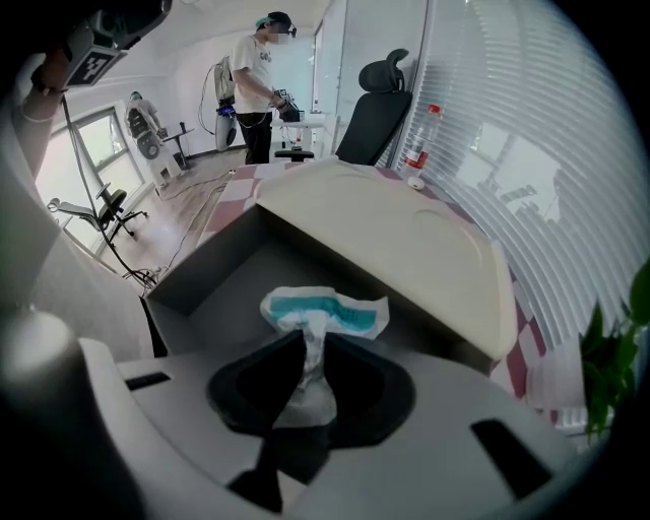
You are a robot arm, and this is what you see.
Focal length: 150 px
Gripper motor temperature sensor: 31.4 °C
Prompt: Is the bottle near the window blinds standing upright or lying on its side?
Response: The bottle is standing upright.

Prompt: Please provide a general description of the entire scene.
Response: The photo shows a bright indoor room viewed from a gripper whose black jaws hold a crumpled white item above a container on a checkered surface. People stand in the background near office-style chairs and equipment. Blinds cover the window on the right, and green leaves are visible at the right edge.

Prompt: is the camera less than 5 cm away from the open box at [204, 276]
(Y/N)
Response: N.

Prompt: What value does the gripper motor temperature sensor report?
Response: 31.4 °C

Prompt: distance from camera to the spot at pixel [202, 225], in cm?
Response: About 132.9 cm.

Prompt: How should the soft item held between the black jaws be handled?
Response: It should be held with a gentle, steady grip so that the thin material does not tear.

